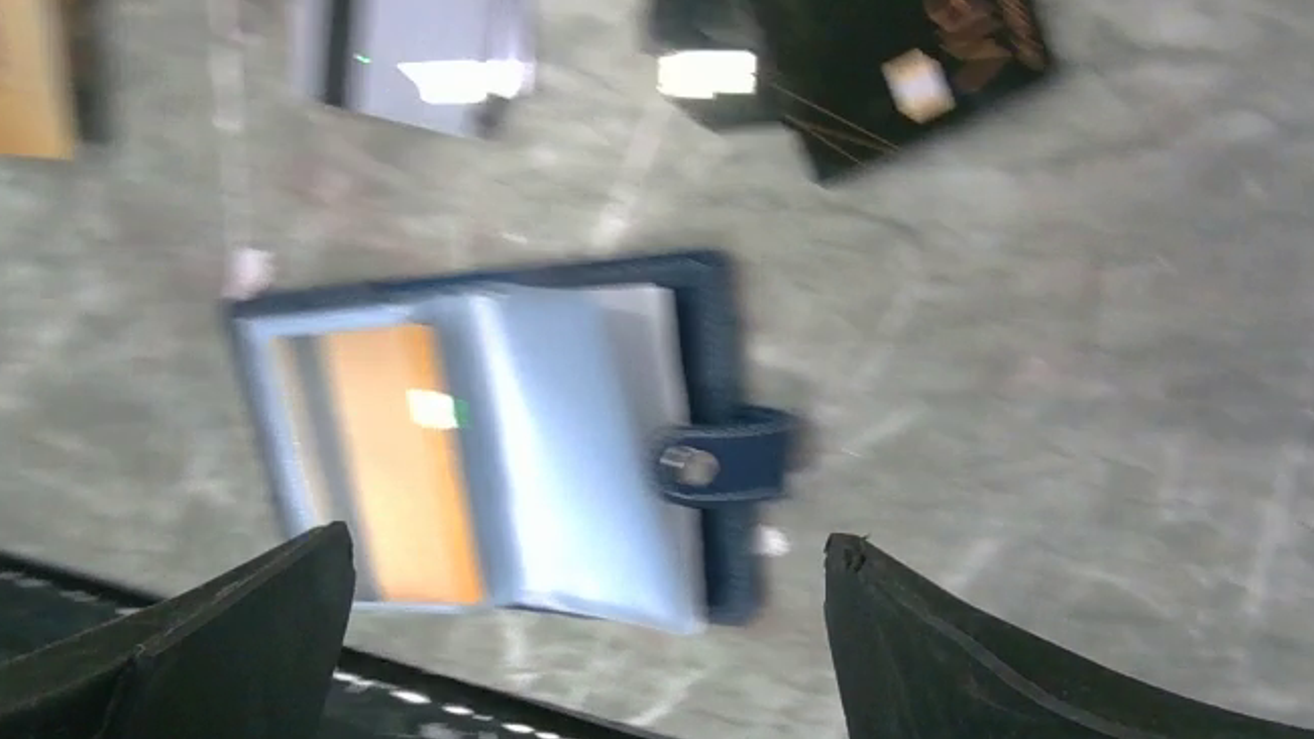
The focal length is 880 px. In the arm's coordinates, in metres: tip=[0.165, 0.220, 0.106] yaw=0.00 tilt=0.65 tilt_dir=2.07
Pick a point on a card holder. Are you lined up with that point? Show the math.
Card holder: pixel (507, 418)
Where the gripper would land if lowered vertically: (716, 409)
Offset right in the image ≈ -0.058 m
Offset up in the image ≈ -0.006 m
Image right, in the arm's axes = (cos(yaw), sin(yaw)) = (cos(0.00), sin(0.00)) = (1.000, 0.000)
Image up, in the arm's axes = (-sin(yaw), cos(yaw)) = (0.000, 1.000)
Move = offset right × image right + offset up × image up = -0.058 × (1.000, 0.000) + (-0.006) × (0.000, 1.000) = (-0.058, -0.006) m
Target = tip + move = (0.165, 0.220) + (-0.058, -0.006) = (0.107, 0.214) m
Length of the move = √((-0.058)² + (-0.006)²) = 0.058 m
Lined up (within 0.02 m)? 0.058 ≥ 0.02, so no
